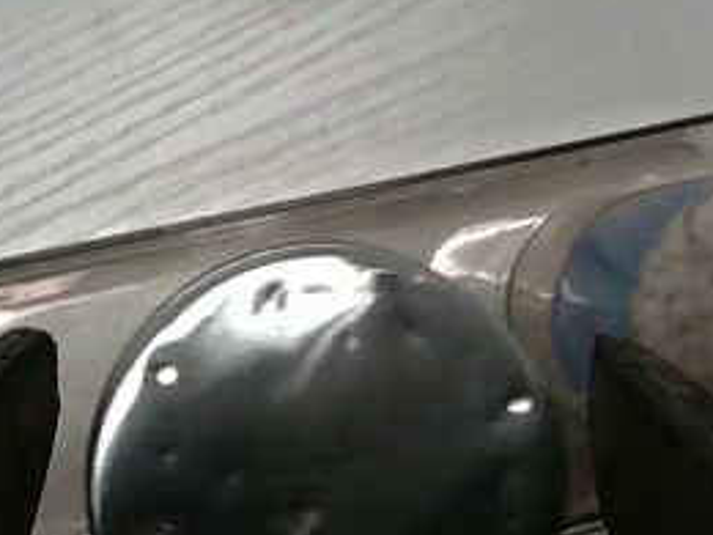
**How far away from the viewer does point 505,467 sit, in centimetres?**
12.9 centimetres

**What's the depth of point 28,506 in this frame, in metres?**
0.141 metres

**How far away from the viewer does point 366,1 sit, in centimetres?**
27.9 centimetres

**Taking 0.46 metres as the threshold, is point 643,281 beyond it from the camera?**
No

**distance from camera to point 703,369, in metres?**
0.159 metres

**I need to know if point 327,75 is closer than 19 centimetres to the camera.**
No

